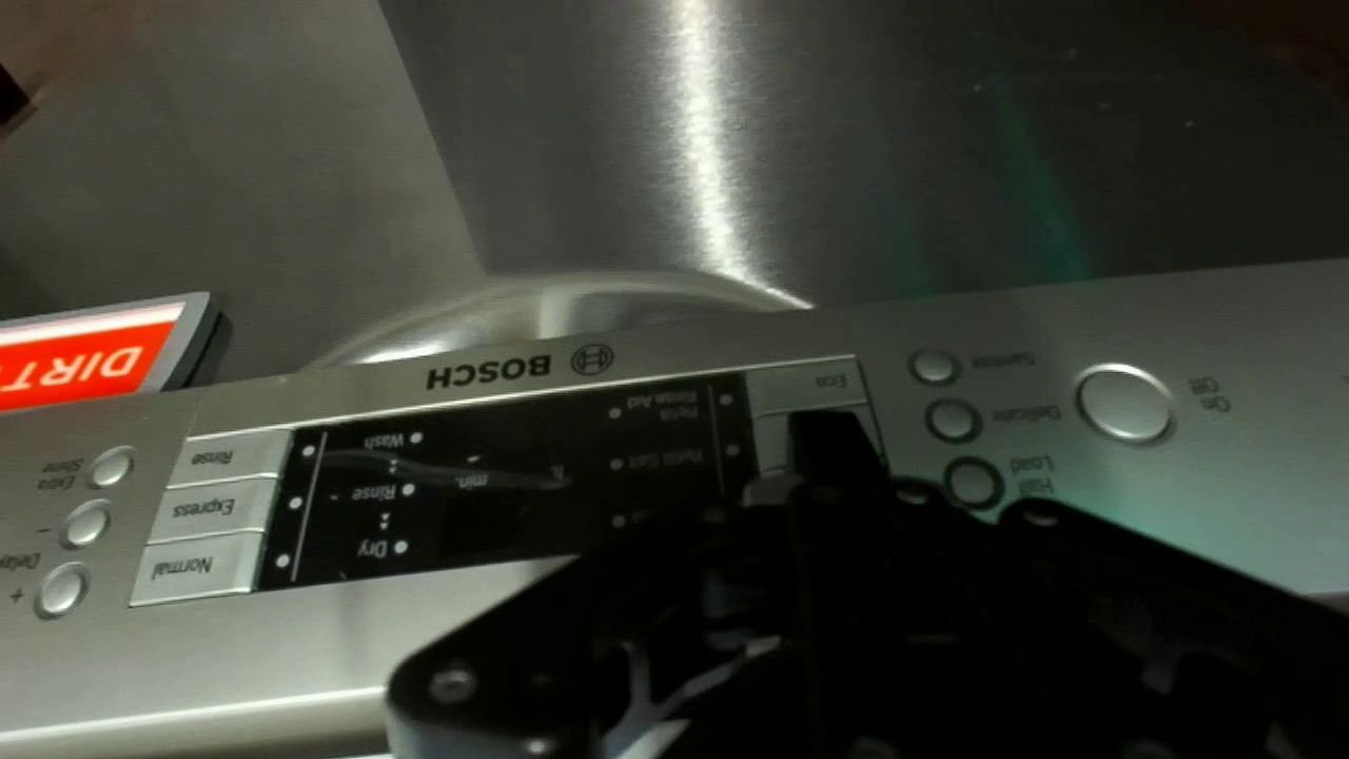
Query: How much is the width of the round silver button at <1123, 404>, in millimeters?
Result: approximately 23mm
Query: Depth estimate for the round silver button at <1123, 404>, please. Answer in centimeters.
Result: approximately 18.6cm
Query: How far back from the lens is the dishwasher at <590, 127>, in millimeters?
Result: approximately 334mm
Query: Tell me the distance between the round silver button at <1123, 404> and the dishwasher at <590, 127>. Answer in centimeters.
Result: approximately 23.7cm
